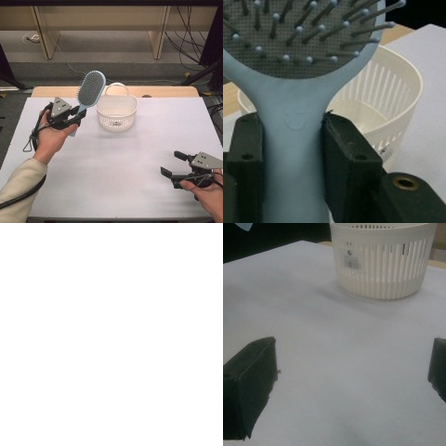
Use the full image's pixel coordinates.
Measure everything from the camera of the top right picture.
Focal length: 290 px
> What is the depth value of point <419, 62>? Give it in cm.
Roughly 50.1 cm from the viewpoint.
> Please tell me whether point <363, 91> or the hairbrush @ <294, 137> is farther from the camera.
The more distant is point <363, 91>.
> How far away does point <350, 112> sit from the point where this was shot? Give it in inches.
Maybe 14.7 in.
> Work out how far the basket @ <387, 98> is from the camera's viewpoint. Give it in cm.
Around 31.9 cm.
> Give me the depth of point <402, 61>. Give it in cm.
Looks like 29.7 cm.
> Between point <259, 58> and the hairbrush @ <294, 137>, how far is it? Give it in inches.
Just about 1.0 in.
